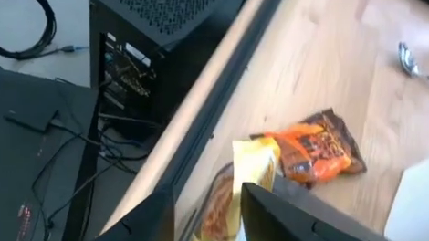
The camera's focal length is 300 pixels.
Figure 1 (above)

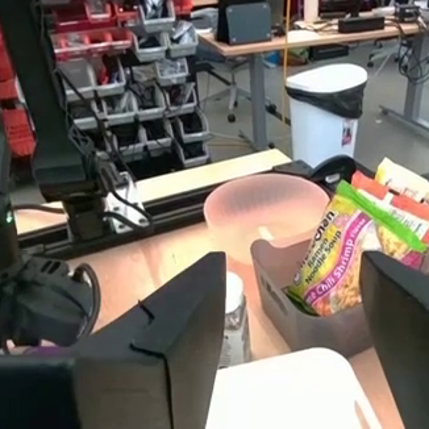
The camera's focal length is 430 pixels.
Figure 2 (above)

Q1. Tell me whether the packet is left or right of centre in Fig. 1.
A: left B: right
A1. B

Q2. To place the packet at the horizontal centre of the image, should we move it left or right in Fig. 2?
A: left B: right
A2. A

